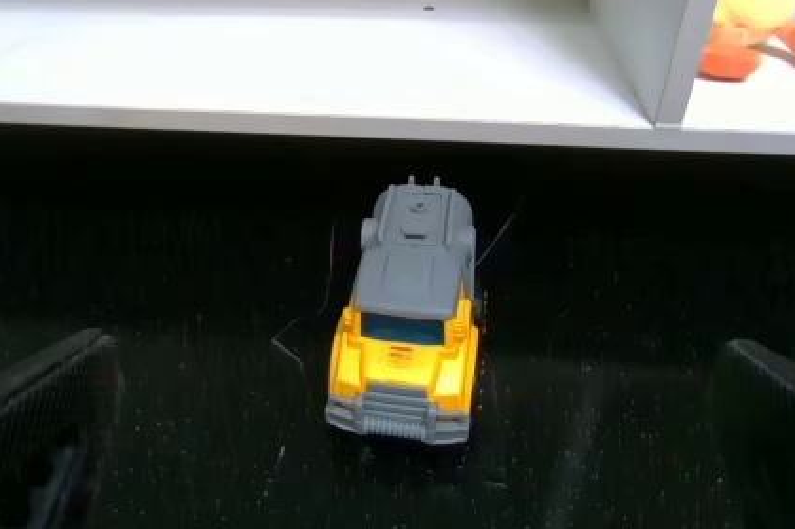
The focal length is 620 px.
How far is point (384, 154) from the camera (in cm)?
46.1
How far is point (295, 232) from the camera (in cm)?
38.0
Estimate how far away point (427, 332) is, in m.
0.236
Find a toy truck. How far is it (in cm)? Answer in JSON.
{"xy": [405, 346], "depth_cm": 23.8}
